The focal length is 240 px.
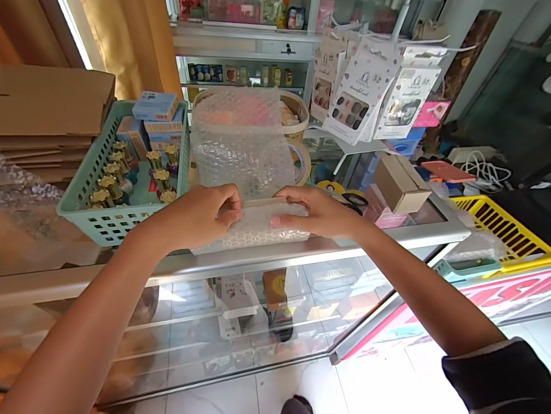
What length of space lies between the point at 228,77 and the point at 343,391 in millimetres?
1958

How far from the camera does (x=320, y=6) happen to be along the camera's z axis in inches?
61.40

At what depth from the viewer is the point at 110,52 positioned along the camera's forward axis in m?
0.829

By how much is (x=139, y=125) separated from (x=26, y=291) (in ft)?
1.521

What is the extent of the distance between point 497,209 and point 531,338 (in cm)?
115.1

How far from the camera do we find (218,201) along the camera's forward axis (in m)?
0.275

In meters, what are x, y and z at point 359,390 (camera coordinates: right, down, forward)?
(0.385, 0.844, 1.091)

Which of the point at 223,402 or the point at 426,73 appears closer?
the point at 426,73

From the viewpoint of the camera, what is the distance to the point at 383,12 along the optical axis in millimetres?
1778

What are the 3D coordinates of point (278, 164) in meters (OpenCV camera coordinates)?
(0.004, -0.072, 0.408)

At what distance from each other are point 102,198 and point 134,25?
0.922 meters

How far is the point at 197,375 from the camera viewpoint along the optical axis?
0.960m

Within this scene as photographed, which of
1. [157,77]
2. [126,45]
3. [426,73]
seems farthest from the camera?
[157,77]

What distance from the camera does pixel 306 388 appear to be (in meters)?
1.151

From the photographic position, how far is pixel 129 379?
3.089 ft

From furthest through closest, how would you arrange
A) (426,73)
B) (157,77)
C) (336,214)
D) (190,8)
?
1. (190,8)
2. (157,77)
3. (426,73)
4. (336,214)

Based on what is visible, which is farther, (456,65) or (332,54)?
(456,65)

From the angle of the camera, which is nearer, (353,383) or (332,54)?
(332,54)

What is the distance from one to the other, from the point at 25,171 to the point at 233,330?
1.839ft

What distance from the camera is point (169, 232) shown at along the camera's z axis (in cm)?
23.2

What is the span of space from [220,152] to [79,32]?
81.9 centimetres

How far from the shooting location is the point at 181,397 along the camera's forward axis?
1040 millimetres

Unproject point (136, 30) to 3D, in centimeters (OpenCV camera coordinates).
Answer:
(-53.1, -67.4, 90.7)
